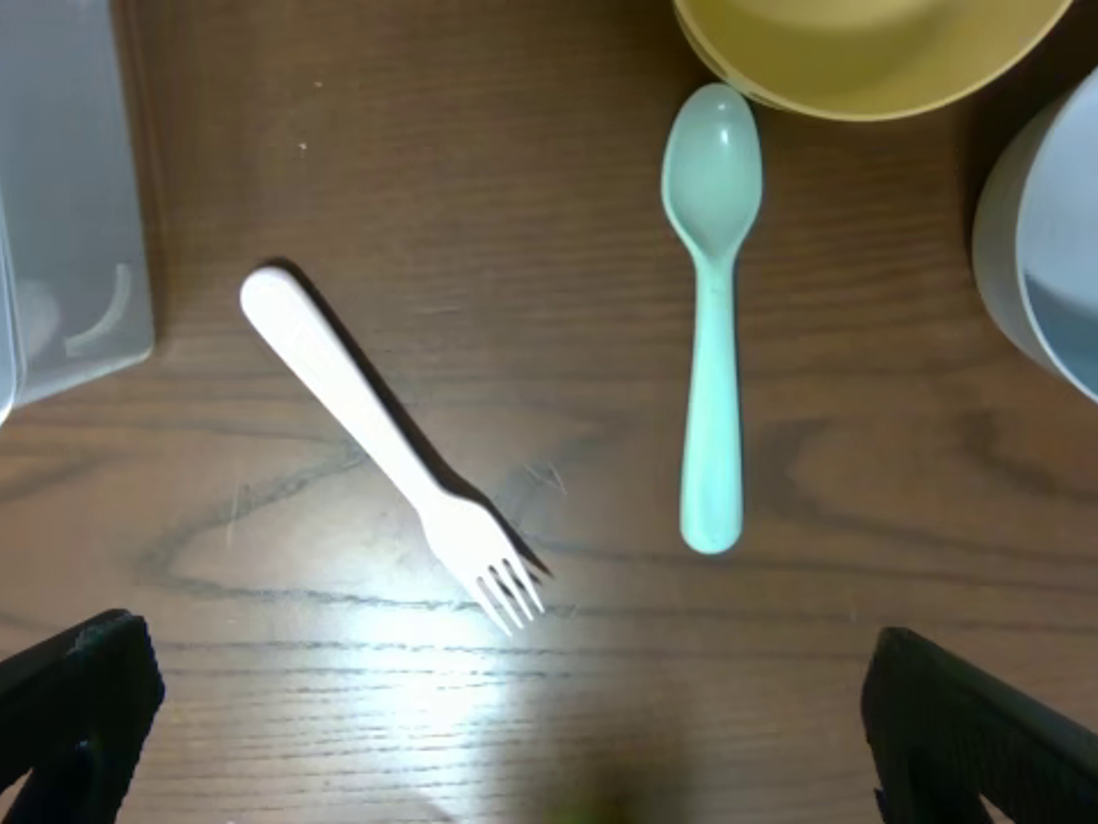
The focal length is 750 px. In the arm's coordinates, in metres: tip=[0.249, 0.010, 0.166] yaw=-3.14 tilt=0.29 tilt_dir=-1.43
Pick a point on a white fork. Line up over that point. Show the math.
White fork: at (392, 447)
Where the gripper would land: (521, 434)
Error right in the image ≈ -0.047 m
Error up in the image ≈ -0.005 m
Image right, in the arm's axes = (cos(yaw), sin(yaw)) = (cos(-3.14), sin(-3.14)) = (-1.000, -0.002)
Image up, in the arm's axes = (-sin(yaw), cos(yaw)) = (0.002, -1.000)
Move = error right × image right + error up × image up = -0.047 × (-1.000, -0.002) + (-0.005) × (0.002, -1.000) = (0.047, 0.005) m
Goal = tip + move = (0.249, 0.010) + (0.047, 0.005) = (0.296, 0.015) m
Length of the move = √(0.047² + 0.005²) = 0.047 m
Already lined up (within 0.02 m)? 0.047 ≥ 0.02, so no
